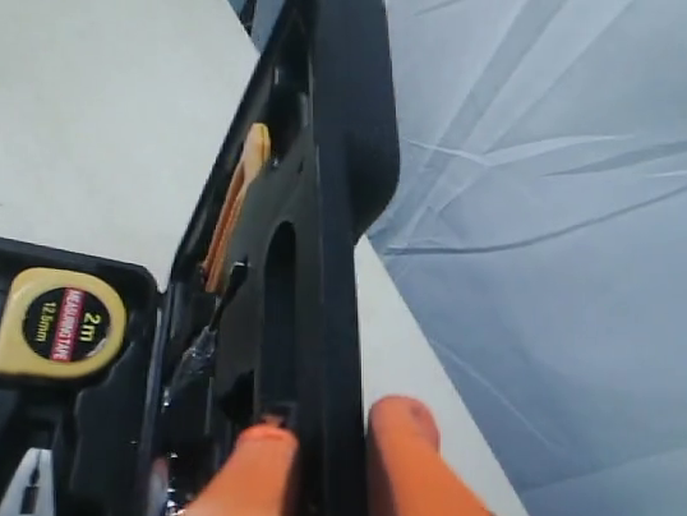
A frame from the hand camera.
Prompt: I want to know the distance between the gripper fingertips and the tape measure at (61,331). Reply in plain English.
Response: roughly 0.23 m

